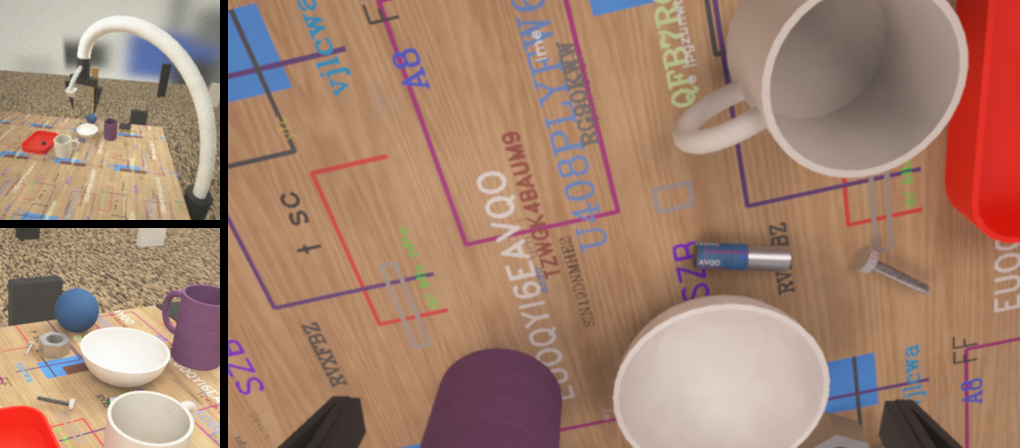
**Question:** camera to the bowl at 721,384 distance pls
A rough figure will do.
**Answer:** Approximately 41 centimeters.

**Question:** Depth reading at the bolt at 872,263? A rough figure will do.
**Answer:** Depth: 37 centimeters.

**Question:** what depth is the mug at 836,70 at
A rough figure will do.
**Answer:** That's 33 centimeters.

